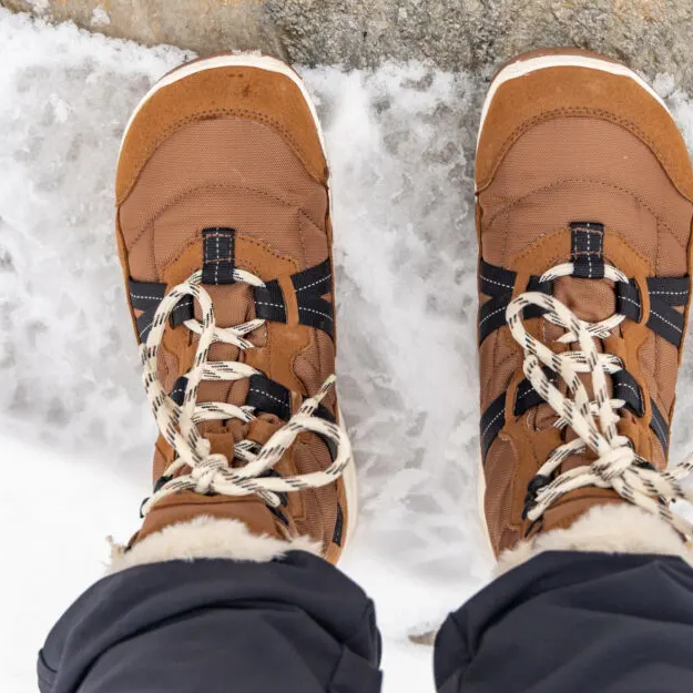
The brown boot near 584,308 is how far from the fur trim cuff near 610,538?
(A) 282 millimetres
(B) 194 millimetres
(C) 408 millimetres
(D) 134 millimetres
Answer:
(D)
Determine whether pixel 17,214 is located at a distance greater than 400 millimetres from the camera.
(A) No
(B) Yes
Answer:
(B)
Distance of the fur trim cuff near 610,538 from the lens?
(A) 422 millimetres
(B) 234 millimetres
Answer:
(A)
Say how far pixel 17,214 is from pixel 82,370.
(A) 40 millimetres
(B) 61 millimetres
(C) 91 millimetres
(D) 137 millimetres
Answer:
(C)
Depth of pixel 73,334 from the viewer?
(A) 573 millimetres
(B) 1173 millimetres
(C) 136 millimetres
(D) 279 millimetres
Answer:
(A)
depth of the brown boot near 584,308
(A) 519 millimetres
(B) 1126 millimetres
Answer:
(A)
